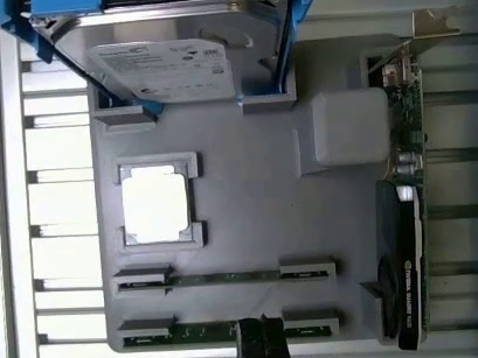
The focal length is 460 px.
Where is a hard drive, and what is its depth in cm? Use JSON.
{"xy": [168, 65], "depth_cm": 22.6}
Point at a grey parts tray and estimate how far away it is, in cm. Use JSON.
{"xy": [250, 199], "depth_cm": 31.4}
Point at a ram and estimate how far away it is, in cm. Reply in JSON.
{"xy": [202, 328], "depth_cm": 31.2}
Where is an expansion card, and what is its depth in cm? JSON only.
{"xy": [407, 255], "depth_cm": 23.9}
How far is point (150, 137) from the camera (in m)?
0.317
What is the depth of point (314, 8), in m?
0.318
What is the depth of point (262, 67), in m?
0.240
